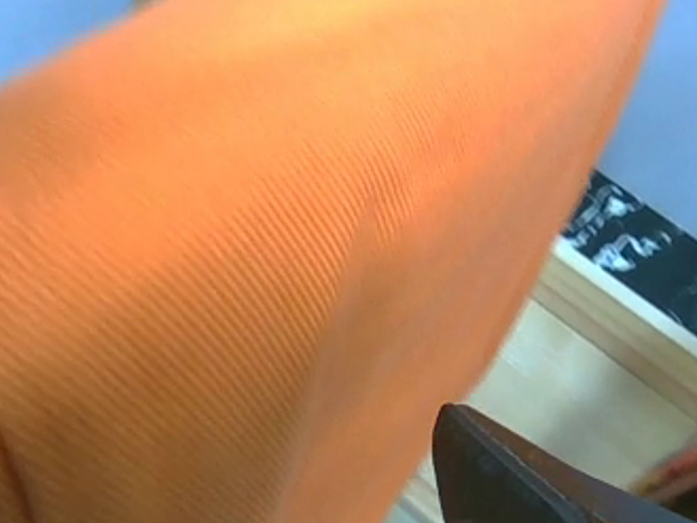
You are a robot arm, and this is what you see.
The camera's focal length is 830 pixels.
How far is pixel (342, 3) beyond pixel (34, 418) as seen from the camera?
approx. 4.5 cm
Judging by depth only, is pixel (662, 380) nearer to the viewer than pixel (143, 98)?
no
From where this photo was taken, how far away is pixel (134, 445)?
approx. 10.2 cm
